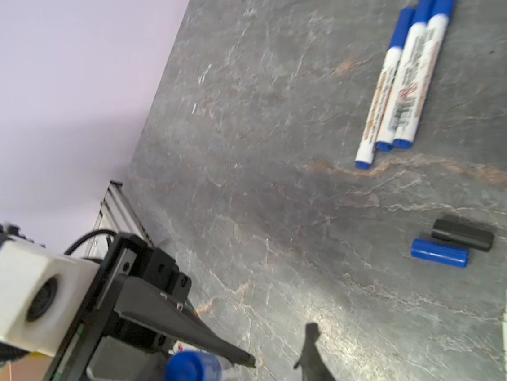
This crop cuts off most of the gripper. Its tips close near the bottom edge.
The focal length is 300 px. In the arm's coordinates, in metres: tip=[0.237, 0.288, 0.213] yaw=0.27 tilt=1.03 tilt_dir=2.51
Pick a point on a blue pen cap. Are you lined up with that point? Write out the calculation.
Blue pen cap: at (407, 12)
Where the gripper would land if lowered straight down: (231, 369)
Offset right in the picture ≈ 0.029 m
Offset up in the picture ≈ 0.241 m
Picture right, in the arm's axes = (cos(yaw), sin(yaw)) = (cos(0.27), sin(0.27)) = (0.964, 0.267)
Picture up, in the arm's axes = (-sin(yaw), cos(yaw)) = (-0.267, 0.964)
Move = offset right × picture right + offset up × picture up = 0.029 × (0.964, 0.267) + 0.241 × (-0.267, 0.964) = (-0.036, 0.240) m
Goal = tip + move = (0.237, 0.288) + (-0.036, 0.240) = (0.201, 0.528) m
Length of the move = √((-0.036)² + 0.240²) = 0.243 m
Lined up (within 0.02 m)? 0.243 ≥ 0.02, so no
